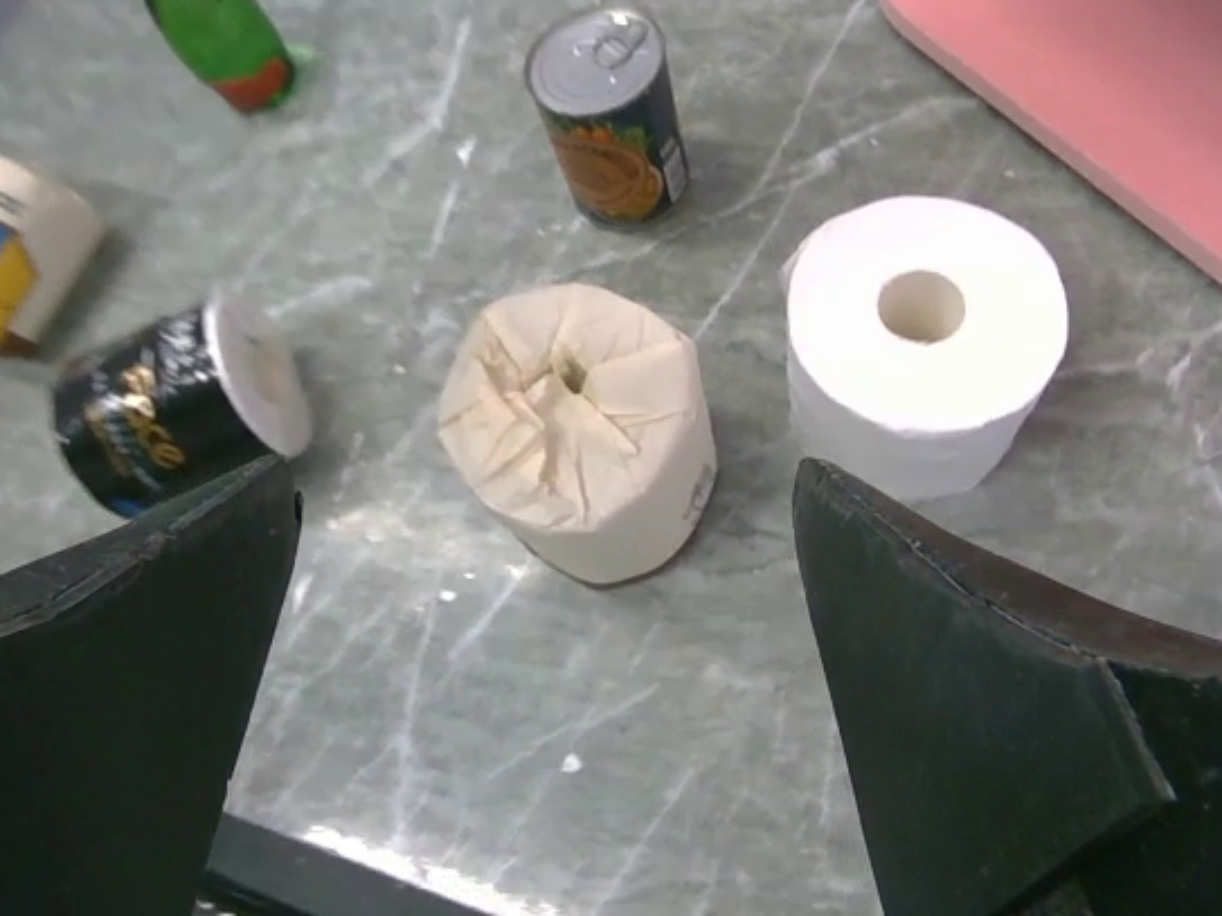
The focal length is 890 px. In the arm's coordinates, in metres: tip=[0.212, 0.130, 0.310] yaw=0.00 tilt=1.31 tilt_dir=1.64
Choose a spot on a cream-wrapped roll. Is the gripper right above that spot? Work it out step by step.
Cream-wrapped roll: at (572, 403)
Where the gripper would land: (727, 672)
Offset right in the image ≈ -0.047 m
Offset up in the image ≈ 0.097 m
Image right, in the arm's axes = (cos(yaw), sin(yaw)) = (cos(0.00), sin(0.00)) = (1.000, 0.000)
Image up, in the arm's axes = (-sin(yaw), cos(yaw)) = (0.000, 1.000)
Move = offset right × image right + offset up × image up = -0.047 × (1.000, 0.000) + 0.097 × (0.000, 1.000) = (-0.047, 0.097) m
New position = tip + move = (0.212, 0.130) + (-0.047, 0.097) = (0.165, 0.227) m
Distance to move = √((-0.047)² + 0.097²) = 0.108 m
Lined up (within 0.02 m)? 0.108 ≥ 0.02, so no
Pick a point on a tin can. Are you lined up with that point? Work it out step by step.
Tin can: at (597, 73)
Where the gripper would land: (727, 672)
Offset right in the image ≈ -0.038 m
Offset up in the image ≈ 0.283 m
Image right, in the arm's axes = (cos(yaw), sin(yaw)) = (cos(0.00), sin(0.00)) = (1.000, 0.000)
Image up, in the arm's axes = (-sin(yaw), cos(yaw)) = (0.000, 1.000)
Move = offset right × image right + offset up × image up = -0.038 × (1.000, 0.000) + 0.283 × (0.000, 1.000) = (-0.038, 0.283) m
New position = tip + move = (0.212, 0.130) + (-0.038, 0.283) = (0.174, 0.413) m
Distance to move = √((-0.038)² + 0.283²) = 0.286 m
Lined up (within 0.02 m)? 0.286 ≥ 0.02, so no
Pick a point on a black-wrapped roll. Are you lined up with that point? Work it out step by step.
Black-wrapped roll: at (178, 403)
Where the gripper would land: (727, 672)
Offset right in the image ≈ -0.261 m
Offset up in the image ≈ 0.125 m
Image right, in the arm's axes = (cos(yaw), sin(yaw)) = (cos(0.00), sin(0.00)) = (1.000, 0.000)
Image up, in the arm's axes = (-sin(yaw), cos(yaw)) = (0.000, 1.000)
Move = offset right × image right + offset up × image up = -0.261 × (1.000, 0.000) + 0.125 × (0.000, 1.000) = (-0.261, 0.125) m
New position = tip + move = (0.212, 0.130) + (-0.261, 0.125) = (-0.049, 0.255) m
Distance to move = √((-0.261)² + 0.125²) = 0.289 m
Lined up (within 0.02 m)? 0.289 ≥ 0.02, so no
